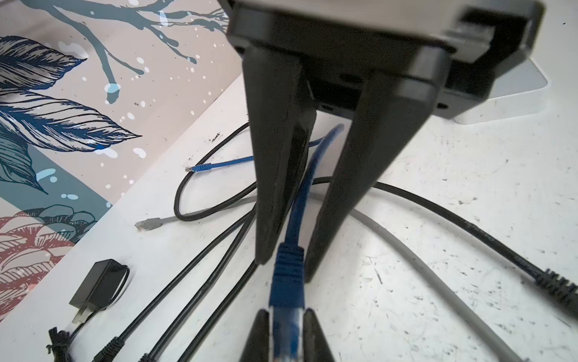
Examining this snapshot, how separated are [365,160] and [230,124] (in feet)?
1.48

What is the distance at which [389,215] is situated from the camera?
0.22 meters

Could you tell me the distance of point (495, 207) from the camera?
0.19 m

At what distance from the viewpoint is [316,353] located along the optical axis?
7.1 centimetres

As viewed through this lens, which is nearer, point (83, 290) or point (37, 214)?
point (83, 290)

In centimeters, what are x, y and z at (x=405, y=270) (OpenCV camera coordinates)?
(8.5, 6.0, 18.6)

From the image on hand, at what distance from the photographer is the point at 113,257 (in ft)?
1.17

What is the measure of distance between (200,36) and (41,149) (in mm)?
429

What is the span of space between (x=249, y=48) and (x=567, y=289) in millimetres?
193

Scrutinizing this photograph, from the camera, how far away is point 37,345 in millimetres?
300

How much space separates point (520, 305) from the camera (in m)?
0.15

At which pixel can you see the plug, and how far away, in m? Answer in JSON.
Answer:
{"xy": [286, 344], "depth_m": 0.083}

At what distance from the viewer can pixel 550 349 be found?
0.13 m

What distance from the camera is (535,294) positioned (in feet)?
0.49

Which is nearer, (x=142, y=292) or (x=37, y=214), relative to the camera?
(x=142, y=292)

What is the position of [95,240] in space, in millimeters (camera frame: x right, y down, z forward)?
(-324, 92, 413)

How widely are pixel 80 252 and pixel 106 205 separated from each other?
4.76 inches

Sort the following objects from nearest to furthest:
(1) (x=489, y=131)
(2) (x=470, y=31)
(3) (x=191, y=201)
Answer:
(2) (x=470, y=31)
(1) (x=489, y=131)
(3) (x=191, y=201)
